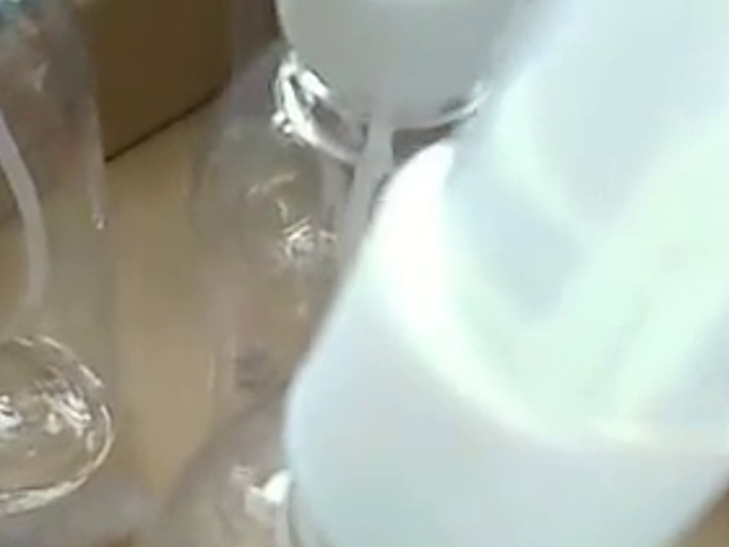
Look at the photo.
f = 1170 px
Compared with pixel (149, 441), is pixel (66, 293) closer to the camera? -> yep
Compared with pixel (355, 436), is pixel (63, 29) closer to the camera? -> nope
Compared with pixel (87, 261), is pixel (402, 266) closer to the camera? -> yep
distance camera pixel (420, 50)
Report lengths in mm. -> 105 mm
